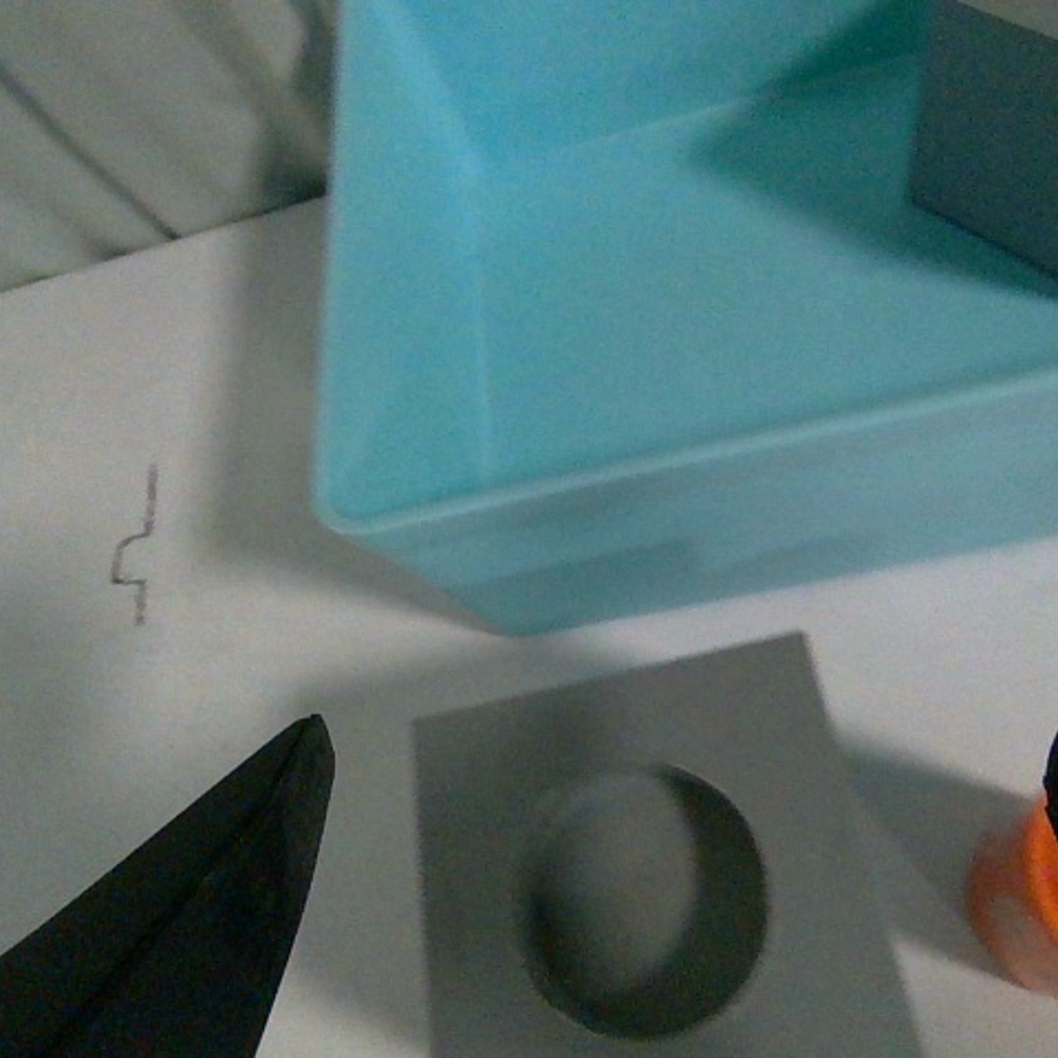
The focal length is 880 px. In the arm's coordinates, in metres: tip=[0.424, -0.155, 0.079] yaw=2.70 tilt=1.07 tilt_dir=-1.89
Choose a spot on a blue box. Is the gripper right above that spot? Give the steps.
Blue box: at (657, 358)
Going straight down, the gripper lands at: (722, 865)
Gap right in the picture ≈ -0.015 m
Gap up in the picture ≈ 0.188 m
Picture right, in the arm's axes = (cos(yaw), sin(yaw)) = (cos(2.70), sin(2.70)) = (-0.904, 0.427)
Picture up, in the arm's axes = (-sin(yaw), cos(yaw)) = (-0.427, -0.904)
Move = gap right × picture right + gap up × picture up = -0.015 × (-0.904, 0.427) + 0.188 × (-0.427, -0.904) = (-0.067, -0.176) m
Target = tip + move = (0.424, -0.155) + (-0.067, -0.176) = (0.357, -0.331) m
Distance to move = √((-0.067)² + (-0.176)²) = 0.188 m
Lined up (within 0.02 m)? 0.188 ≥ 0.02, so no
